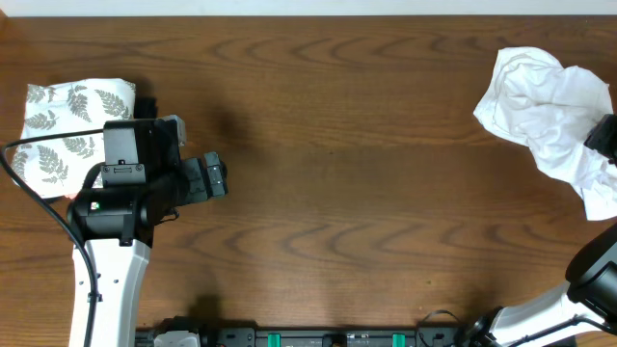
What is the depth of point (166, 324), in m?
0.70
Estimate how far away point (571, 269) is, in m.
0.52
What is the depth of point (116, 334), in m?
0.42
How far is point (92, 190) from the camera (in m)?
0.47
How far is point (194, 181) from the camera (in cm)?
62.9
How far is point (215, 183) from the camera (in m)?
0.65
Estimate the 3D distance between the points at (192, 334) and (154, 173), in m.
0.27
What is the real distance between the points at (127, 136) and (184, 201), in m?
0.16
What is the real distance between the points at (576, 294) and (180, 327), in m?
0.55
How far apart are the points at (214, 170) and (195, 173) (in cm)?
2.9
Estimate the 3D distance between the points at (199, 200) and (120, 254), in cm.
20.0
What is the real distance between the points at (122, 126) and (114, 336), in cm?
22.6
